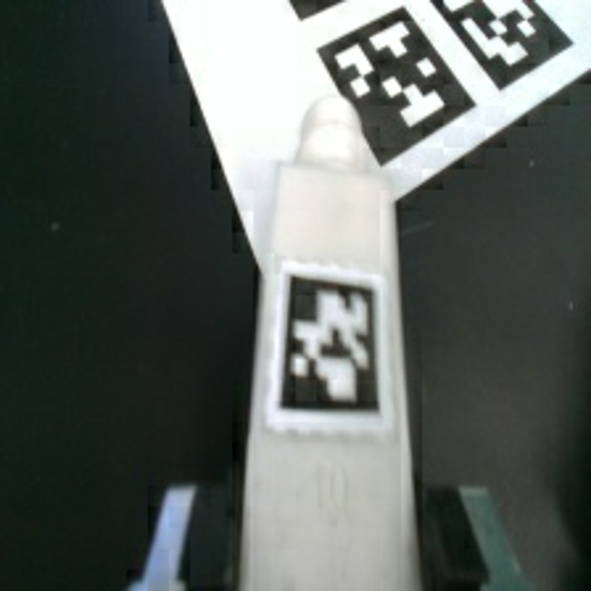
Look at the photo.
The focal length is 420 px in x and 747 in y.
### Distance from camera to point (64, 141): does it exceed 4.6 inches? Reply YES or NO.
YES

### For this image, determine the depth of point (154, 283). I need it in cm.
Around 12.8 centimeters.

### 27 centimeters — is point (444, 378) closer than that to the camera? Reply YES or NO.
YES

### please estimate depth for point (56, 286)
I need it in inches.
It's roughly 5.0 inches from the lens.

